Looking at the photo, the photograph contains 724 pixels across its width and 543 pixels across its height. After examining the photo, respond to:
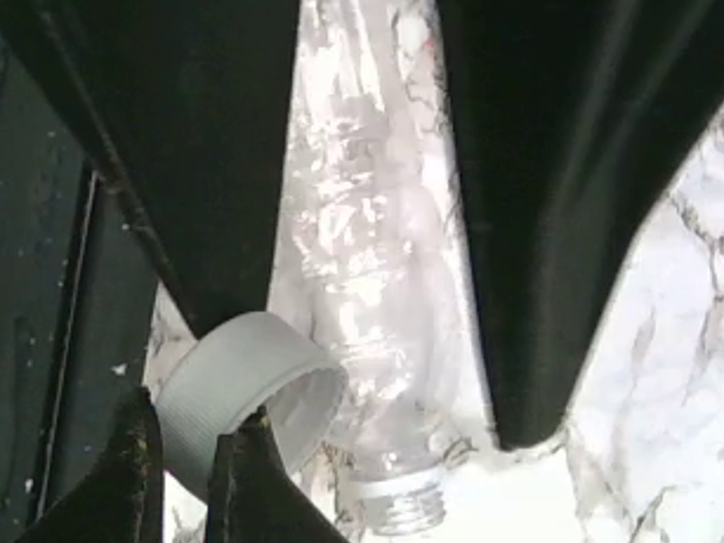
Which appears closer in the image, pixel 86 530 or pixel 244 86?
pixel 86 530

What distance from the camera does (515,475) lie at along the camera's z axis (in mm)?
348

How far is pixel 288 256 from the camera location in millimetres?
358

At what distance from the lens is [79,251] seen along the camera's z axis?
36.6cm

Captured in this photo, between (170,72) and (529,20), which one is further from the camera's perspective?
(170,72)

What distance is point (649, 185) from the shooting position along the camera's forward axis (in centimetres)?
11.3

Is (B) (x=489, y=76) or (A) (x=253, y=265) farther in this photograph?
(A) (x=253, y=265)

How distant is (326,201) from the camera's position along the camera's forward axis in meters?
0.359

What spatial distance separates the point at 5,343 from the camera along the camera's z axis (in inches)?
14.10

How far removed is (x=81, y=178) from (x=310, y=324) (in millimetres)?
110

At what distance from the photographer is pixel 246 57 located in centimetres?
13.0

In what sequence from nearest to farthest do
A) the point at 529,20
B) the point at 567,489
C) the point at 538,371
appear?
the point at 529,20
the point at 538,371
the point at 567,489

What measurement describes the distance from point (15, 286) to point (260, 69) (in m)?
0.261

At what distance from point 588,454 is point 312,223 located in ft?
0.436

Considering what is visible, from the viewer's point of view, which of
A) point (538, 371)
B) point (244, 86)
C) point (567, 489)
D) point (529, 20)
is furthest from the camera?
point (567, 489)

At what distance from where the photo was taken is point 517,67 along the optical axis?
7.7 cm

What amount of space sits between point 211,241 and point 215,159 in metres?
0.012

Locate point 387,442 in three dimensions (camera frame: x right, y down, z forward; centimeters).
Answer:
(0.9, 6.4, 35.0)

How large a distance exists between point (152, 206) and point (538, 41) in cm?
6.0

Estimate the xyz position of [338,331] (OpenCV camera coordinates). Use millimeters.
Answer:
(-10, 23, 355)

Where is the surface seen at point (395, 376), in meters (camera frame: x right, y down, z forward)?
(0.012, 0.040, 0.353)

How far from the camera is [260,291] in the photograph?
0.473ft

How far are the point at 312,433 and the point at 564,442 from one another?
0.727 feet
